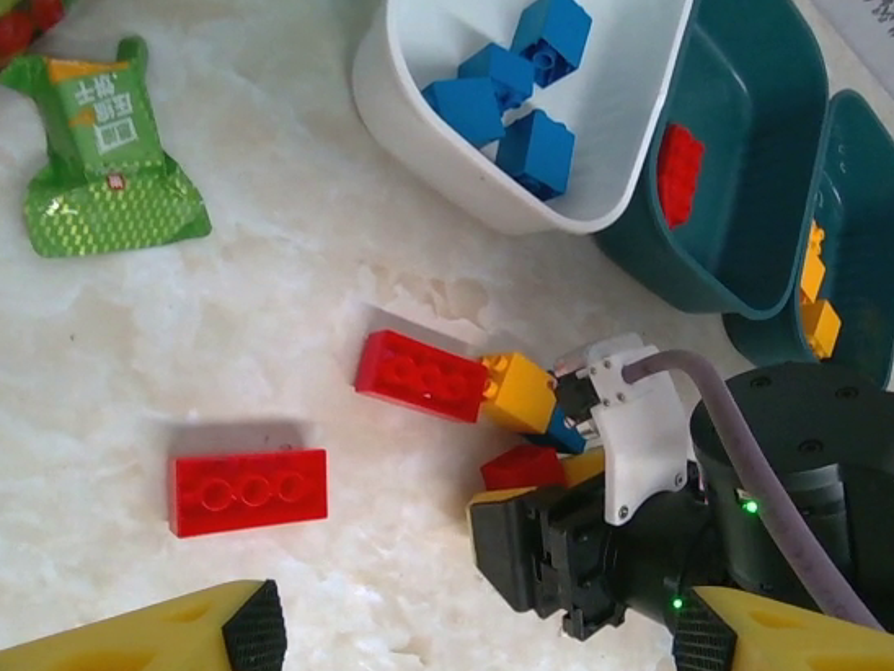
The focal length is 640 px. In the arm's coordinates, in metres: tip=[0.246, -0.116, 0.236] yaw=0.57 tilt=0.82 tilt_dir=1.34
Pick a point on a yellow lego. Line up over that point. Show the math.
Yellow lego: pixel (519, 392)
Going straight down, the gripper lands at: (166, 495)
Error right in the image ≈ 0.171 m
Error up in the image ≈ 0.047 m
Image right, in the arm's axes = (cos(yaw), sin(yaw)) = (cos(0.57), sin(0.57)) = (0.842, 0.540)
Image up, in the arm's axes = (-sin(yaw), cos(yaw)) = (-0.540, 0.842)
Move = error right × image right + error up × image up = 0.171 × (0.842, 0.540) + 0.047 × (-0.540, 0.842) = (0.119, 0.132) m
Goal = tip + move = (0.246, -0.116) + (0.119, 0.132) = (0.365, 0.016) m
Length of the move = √(0.119² + 0.132²) = 0.178 m
Already lined up (within 0.02 m)? 0.178 ≥ 0.02, so no
